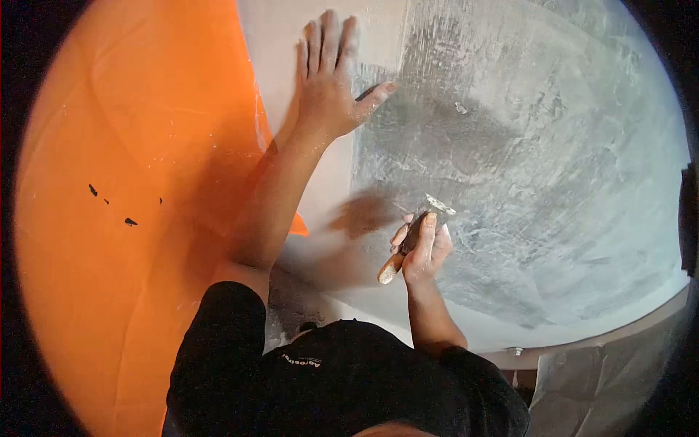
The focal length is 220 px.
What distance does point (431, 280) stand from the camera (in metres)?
0.31

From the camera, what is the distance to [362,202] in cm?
47.8

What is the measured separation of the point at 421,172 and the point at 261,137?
0.33 meters

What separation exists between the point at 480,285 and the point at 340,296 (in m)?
1.12

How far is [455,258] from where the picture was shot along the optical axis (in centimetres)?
47.4

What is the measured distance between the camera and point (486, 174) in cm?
27.6

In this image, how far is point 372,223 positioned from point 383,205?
8.4 cm

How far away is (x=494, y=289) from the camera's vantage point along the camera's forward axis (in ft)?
1.63

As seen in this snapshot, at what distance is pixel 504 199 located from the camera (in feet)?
0.95

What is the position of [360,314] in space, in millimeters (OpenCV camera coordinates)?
(26, 723, 1577)

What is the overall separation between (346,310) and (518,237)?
1473mm

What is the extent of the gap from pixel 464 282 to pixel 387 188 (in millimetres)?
368

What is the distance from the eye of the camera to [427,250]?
284mm

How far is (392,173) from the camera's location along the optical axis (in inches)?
14.45

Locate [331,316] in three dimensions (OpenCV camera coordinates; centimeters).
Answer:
(-19.5, 73.9, 158.0)

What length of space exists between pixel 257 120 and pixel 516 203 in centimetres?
48.4

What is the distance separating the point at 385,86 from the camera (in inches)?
9.23

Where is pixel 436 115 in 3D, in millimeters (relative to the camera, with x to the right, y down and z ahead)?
(101, -132, 249)
